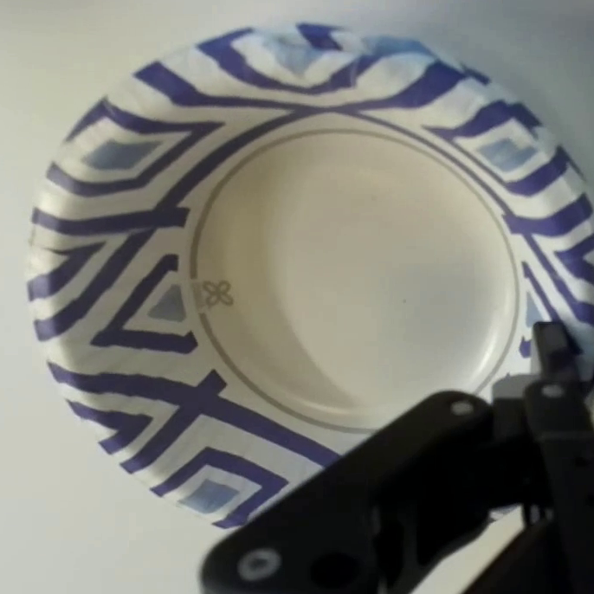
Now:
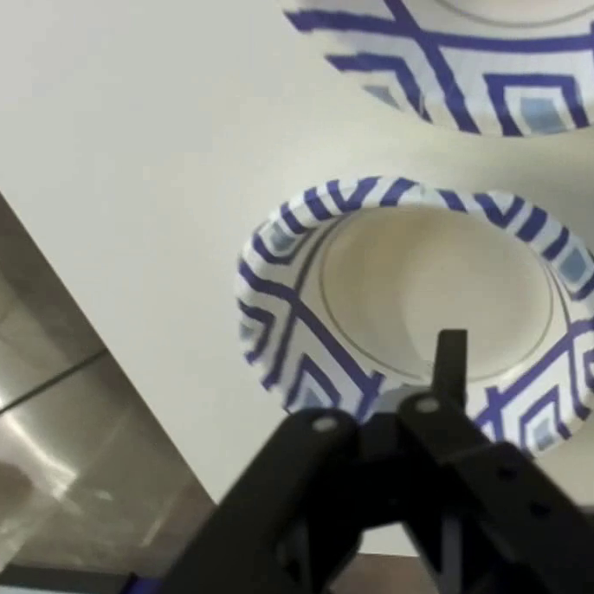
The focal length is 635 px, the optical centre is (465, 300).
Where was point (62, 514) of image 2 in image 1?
out of view
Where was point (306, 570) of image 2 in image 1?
on the gripper
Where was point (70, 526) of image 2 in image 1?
out of view
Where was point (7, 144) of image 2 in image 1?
out of view
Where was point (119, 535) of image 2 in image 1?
out of view
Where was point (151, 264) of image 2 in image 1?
out of view
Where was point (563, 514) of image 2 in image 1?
on the gripper
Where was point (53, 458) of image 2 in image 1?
out of view
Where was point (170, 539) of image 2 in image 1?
out of view
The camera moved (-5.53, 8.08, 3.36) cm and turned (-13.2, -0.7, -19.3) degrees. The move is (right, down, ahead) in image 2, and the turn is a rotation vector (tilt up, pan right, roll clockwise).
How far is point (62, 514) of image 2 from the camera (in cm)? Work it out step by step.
Same point in image 1: out of view, so can't triangulate
Estimated depth ≈ 201.9 cm
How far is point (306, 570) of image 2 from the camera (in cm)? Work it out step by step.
Same point in image 1: it moves with the camera, so can't triangulate
Estimated depth ≈ 9.6 cm
